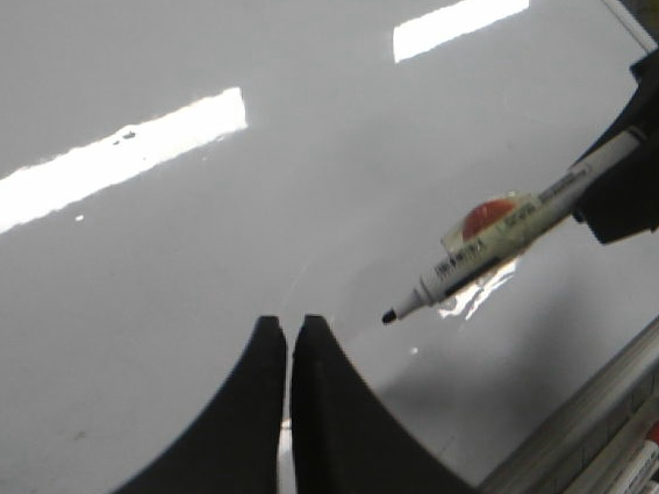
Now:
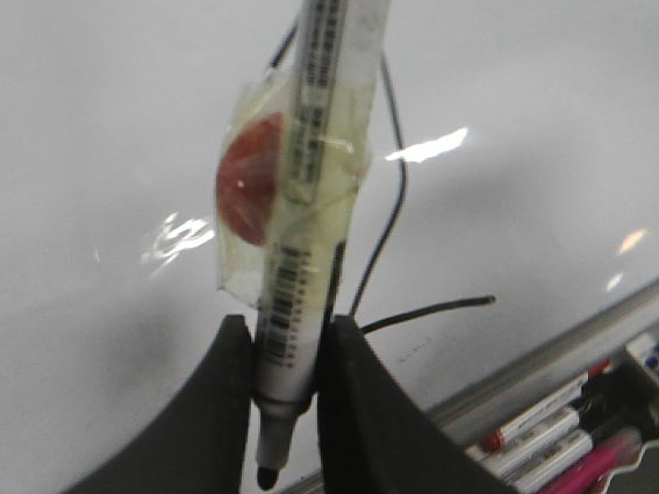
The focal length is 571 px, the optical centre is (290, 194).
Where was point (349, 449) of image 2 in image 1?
on the gripper
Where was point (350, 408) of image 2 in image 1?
on the gripper
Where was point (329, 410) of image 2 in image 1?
on the gripper
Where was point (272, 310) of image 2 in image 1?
moved
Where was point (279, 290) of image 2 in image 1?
moved
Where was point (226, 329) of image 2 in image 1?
on the gripper
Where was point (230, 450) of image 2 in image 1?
on the gripper
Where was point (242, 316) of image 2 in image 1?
on the gripper
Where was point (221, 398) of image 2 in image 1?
on the gripper
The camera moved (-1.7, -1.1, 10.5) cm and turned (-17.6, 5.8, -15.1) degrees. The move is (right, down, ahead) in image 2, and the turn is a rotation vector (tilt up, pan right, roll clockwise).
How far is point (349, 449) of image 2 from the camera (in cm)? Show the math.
Match in image 1: it moves with the camera, so can't triangulate
Depth by eye ≈ 7.9 cm
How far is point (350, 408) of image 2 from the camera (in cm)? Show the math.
Match in image 1: it moves with the camera, so can't triangulate
Depth by eye ≈ 8.1 cm
